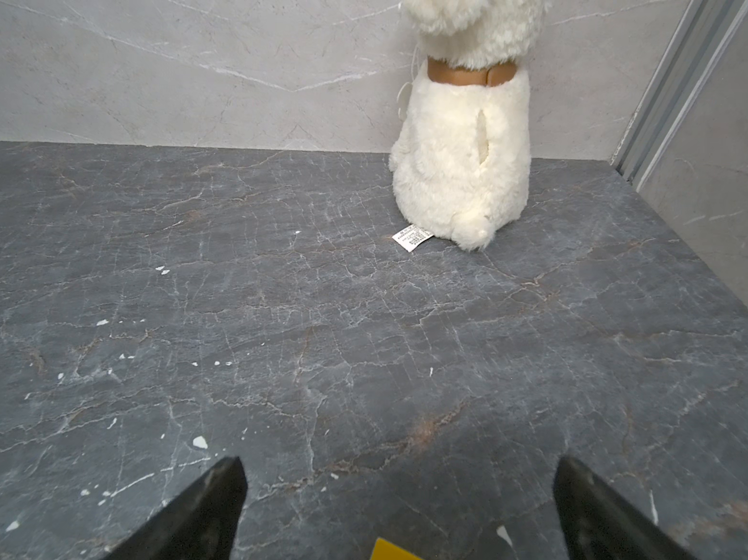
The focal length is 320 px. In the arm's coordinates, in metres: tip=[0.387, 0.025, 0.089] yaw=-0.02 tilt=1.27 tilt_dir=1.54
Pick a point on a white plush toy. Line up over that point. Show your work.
White plush toy: pixel (461, 149)
Where the gripper would land: (396, 536)
Gap right in the picture: about 0.039 m
Gap up in the picture: about 0.208 m
Picture right, in the arm's axes = (cos(yaw), sin(yaw)) = (cos(-0.02), sin(-0.02)) = (1.000, -0.020)
Picture up, in the arm's axes = (-sin(yaw), cos(yaw)) = (0.020, 1.000)
Move = gap right * picture right + gap up * picture up = 0.039 * (1.000, -0.020) + 0.208 * (0.020, 1.000) = (0.043, 0.207) m
Target = tip + move = (0.387, 0.025) + (0.043, 0.207) = (0.430, 0.232) m
Length of the move = sqrt(0.043^2 + 0.207^2) = 0.211 m
Lined up before the move (within 0.02 m)? 0.211 >= 0.02, so no
